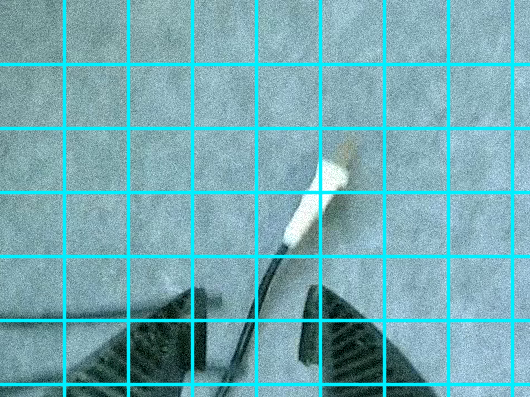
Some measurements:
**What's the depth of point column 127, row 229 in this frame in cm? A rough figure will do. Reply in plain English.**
In this image, the depth of point column 127, row 229 is roughly 24 centimetres.

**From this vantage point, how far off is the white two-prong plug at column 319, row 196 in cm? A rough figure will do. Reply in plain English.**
The z-distance from the camera to the white two-prong plug at column 319, row 196 is 23 centimetres.

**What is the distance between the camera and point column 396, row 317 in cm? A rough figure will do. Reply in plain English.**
From the viewpoint of this photo, point column 396, row 317 is 24 centimetres away.

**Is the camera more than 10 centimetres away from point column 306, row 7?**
yes

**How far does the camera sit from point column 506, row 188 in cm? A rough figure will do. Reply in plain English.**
The scene depth at point column 506, row 188 is 23 centimetres.

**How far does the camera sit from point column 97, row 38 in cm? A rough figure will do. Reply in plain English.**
From the viewpoint of this photo, point column 97, row 38 is 23 centimetres away.

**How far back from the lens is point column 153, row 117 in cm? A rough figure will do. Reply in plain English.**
Point column 153, row 117 lies at roughly 23 centimetres from the camera.

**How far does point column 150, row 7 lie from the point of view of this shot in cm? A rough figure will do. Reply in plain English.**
Measured from the camera, point column 150, row 7 is 23 centimetres away.

